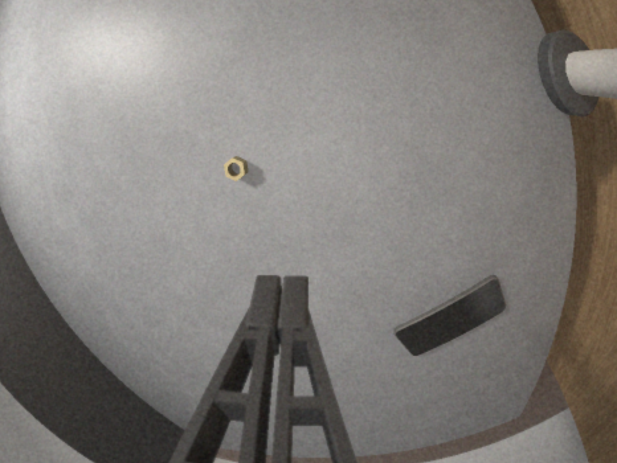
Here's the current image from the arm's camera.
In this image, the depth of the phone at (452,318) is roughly 26.1 cm.
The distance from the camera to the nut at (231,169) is 22.6 cm.
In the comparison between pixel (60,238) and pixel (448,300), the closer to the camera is pixel (448,300).
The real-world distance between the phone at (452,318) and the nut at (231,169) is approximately 29.5 cm.
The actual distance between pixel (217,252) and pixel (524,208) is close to 34.0 cm.
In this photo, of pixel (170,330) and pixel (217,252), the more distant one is pixel (170,330).
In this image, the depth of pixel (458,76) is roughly 16.2 cm.
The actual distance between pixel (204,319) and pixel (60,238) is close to 35.4 cm.
